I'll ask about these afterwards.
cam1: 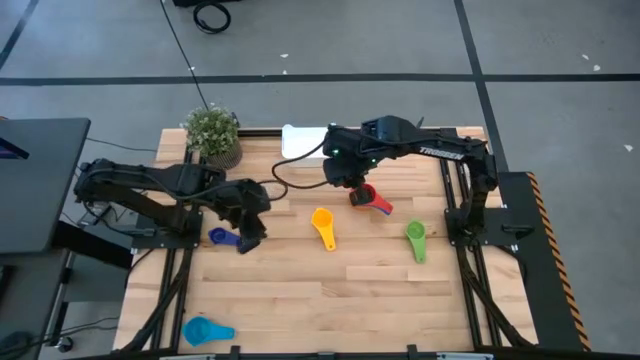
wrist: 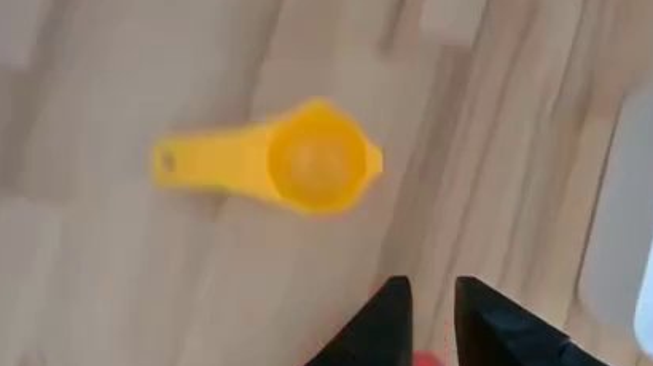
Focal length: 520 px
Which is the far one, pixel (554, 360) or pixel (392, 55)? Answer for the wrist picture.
pixel (392, 55)

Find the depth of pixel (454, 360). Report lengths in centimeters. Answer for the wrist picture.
35.3

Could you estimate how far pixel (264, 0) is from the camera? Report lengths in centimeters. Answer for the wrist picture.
35.9

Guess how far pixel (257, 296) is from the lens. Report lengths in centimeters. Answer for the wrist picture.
35.1

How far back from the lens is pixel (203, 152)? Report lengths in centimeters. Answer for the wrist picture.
32.5

